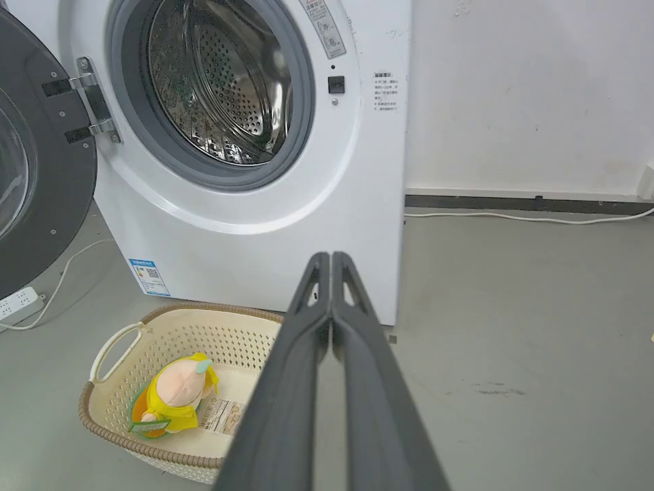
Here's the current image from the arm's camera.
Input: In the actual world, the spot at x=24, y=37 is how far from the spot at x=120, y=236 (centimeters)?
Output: about 38.4 centimeters
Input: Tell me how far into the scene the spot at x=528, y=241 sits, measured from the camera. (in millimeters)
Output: about 920 millimeters
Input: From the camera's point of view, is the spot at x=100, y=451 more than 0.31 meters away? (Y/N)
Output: Y
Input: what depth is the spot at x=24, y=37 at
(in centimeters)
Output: about 43.5 centimeters
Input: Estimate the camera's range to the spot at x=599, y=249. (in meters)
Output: about 0.861 meters
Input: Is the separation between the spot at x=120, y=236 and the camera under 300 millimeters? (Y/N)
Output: N
